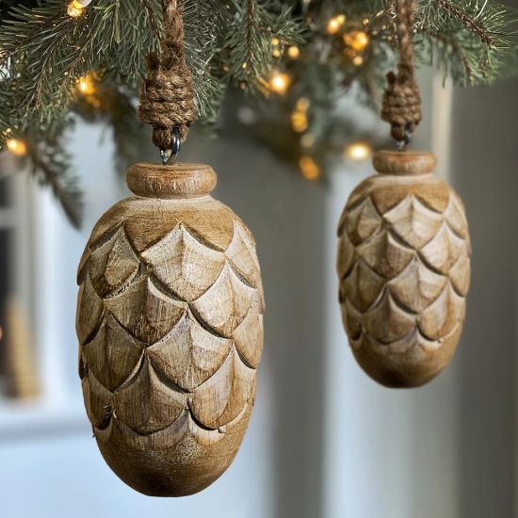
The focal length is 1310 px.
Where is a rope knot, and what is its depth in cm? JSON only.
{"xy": [401, 106], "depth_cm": 64.2}
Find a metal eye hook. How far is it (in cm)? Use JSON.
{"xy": [173, 148], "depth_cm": 54.2}
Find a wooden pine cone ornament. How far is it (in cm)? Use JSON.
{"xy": [169, 331], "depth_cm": 51.3}
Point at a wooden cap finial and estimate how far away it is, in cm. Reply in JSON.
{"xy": [170, 180], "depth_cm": 53.0}
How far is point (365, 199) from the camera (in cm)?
63.9
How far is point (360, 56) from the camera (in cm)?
75.8
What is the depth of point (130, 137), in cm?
80.7
